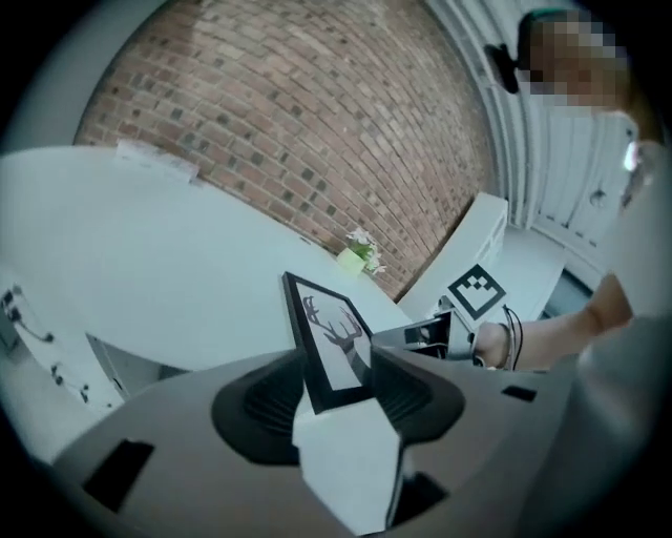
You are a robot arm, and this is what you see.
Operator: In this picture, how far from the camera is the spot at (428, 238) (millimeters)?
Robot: 1105 mm.
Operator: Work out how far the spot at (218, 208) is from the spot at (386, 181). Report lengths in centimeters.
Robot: 74.5 cm.
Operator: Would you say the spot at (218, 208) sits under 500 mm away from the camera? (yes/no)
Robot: Yes.
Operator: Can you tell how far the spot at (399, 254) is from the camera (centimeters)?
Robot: 105.8 cm.
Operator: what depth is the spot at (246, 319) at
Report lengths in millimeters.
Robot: 141 mm.
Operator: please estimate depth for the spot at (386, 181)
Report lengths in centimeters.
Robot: 72.6 cm.
